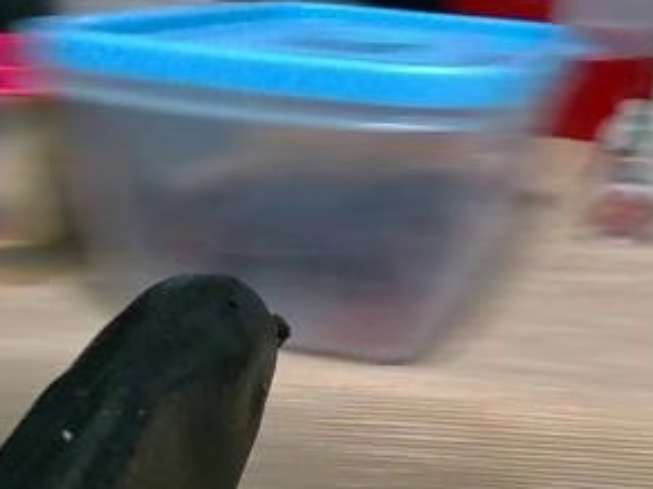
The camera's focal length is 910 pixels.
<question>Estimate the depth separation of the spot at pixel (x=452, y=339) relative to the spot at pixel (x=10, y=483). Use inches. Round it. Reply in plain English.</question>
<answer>Measured from the camera, the spot at pixel (x=452, y=339) sits behind the spot at pixel (x=10, y=483) by 8 inches.</answer>
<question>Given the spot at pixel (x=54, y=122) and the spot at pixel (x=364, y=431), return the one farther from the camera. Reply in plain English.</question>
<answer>In terms of distance to the camera, between the spot at pixel (x=54, y=122) and the spot at pixel (x=364, y=431) the larger belongs to the spot at pixel (x=54, y=122).</answer>
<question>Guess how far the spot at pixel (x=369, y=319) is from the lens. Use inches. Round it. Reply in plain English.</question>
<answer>The spot at pixel (x=369, y=319) lies at roughly 9 inches from the camera.</answer>
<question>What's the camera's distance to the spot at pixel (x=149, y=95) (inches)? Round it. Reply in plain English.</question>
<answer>In camera coordinates, the spot at pixel (x=149, y=95) has a depth of 9 inches.</answer>
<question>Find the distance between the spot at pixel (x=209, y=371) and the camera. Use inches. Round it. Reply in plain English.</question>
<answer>The range from the camera to the spot at pixel (x=209, y=371) is 3 inches.</answer>
